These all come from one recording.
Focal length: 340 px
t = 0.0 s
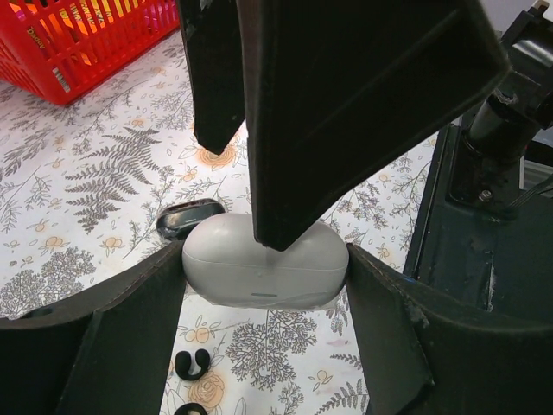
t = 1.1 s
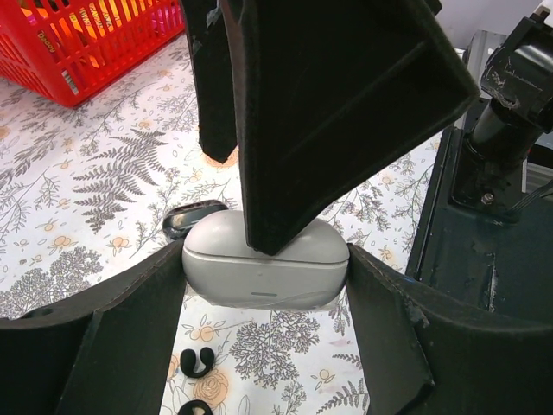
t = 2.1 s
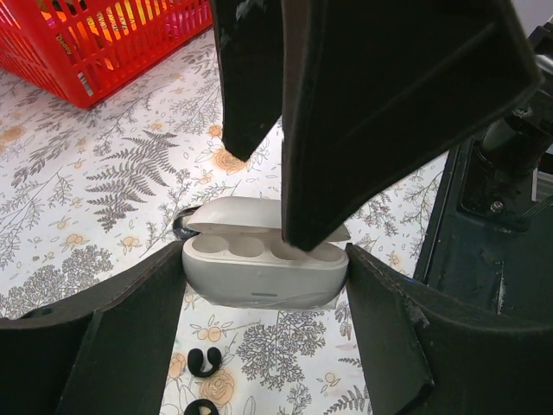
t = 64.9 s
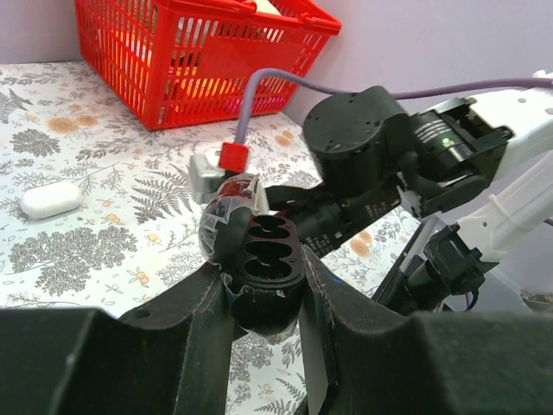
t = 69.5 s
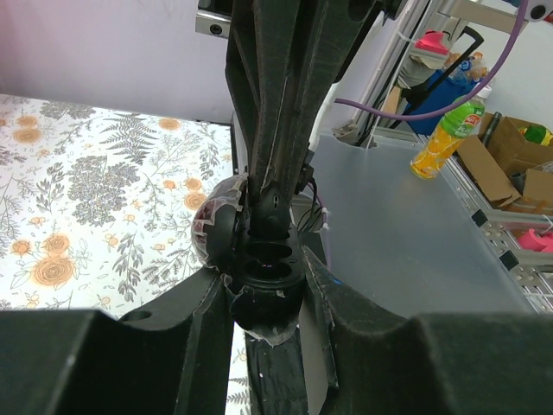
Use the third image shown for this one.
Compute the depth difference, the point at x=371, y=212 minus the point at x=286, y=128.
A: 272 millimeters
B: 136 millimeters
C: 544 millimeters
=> A: 272 millimeters
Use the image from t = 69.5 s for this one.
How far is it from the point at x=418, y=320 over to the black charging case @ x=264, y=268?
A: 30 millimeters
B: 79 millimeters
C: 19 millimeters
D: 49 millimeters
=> B: 79 millimeters
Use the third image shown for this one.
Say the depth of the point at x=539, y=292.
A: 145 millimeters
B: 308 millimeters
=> B: 308 millimeters
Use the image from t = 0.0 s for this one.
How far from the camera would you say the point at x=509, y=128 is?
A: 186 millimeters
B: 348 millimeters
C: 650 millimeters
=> B: 348 millimeters
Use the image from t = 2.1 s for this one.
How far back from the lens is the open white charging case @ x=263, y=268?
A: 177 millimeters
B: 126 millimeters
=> B: 126 millimeters
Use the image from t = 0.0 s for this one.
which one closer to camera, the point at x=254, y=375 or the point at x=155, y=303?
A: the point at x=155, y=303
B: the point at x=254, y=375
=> A: the point at x=155, y=303
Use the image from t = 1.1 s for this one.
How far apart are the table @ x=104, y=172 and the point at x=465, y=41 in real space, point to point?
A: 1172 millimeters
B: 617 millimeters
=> B: 617 millimeters
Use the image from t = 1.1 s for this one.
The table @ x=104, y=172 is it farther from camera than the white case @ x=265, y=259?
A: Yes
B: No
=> A: Yes
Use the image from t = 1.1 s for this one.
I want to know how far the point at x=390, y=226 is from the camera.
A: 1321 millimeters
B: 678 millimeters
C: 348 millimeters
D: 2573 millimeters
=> C: 348 millimeters
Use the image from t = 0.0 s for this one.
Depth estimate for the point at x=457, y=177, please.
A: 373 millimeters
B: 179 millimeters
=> A: 373 millimeters
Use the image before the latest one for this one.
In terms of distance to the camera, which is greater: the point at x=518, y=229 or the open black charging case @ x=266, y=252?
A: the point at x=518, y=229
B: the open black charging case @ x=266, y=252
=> A: the point at x=518, y=229
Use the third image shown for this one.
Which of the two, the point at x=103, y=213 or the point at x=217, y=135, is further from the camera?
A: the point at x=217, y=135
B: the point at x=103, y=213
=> A: the point at x=217, y=135
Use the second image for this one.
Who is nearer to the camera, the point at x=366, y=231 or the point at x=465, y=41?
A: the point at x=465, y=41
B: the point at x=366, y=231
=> B: the point at x=366, y=231
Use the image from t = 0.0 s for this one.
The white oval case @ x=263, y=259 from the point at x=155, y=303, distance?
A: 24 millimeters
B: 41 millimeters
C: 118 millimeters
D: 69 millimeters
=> B: 41 millimeters
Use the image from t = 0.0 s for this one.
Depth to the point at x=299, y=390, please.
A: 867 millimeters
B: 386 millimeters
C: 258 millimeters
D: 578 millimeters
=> C: 258 millimeters
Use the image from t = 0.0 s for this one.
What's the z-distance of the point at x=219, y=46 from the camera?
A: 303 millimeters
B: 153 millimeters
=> B: 153 millimeters
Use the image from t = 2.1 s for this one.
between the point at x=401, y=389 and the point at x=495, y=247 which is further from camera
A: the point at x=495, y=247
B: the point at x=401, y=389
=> A: the point at x=495, y=247
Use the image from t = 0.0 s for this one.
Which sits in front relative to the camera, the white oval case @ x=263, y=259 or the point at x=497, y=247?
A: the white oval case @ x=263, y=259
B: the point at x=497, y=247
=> A: the white oval case @ x=263, y=259
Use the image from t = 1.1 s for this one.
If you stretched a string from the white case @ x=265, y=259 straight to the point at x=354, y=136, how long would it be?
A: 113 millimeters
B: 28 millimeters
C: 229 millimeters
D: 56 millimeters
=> D: 56 millimeters
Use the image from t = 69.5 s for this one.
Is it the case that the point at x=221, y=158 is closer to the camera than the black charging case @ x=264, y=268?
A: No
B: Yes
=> A: No
